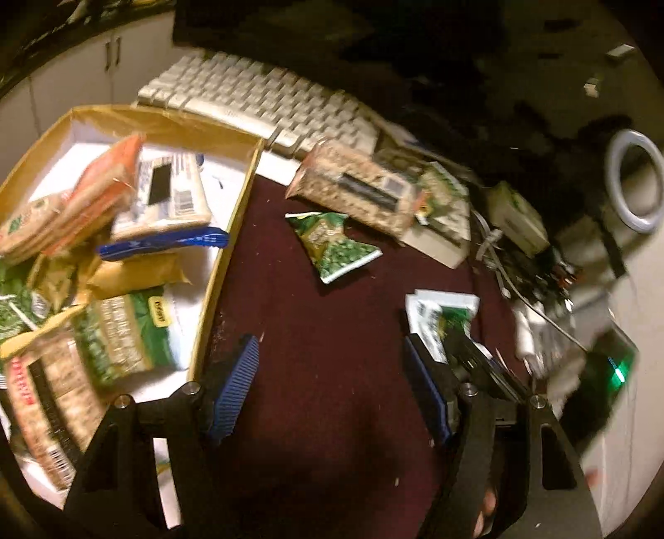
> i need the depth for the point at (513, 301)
Roughly 27.9 centimetres from the viewpoint.
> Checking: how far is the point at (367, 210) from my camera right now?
Looks like 21.4 centimetres.
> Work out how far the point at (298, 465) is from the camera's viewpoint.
I'd say 12.2 centimetres.
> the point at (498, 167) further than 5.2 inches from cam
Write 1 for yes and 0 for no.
1
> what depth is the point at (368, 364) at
The camera is 17.2 centimetres from the point at (368, 364).
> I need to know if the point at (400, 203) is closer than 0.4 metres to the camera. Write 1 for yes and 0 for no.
1
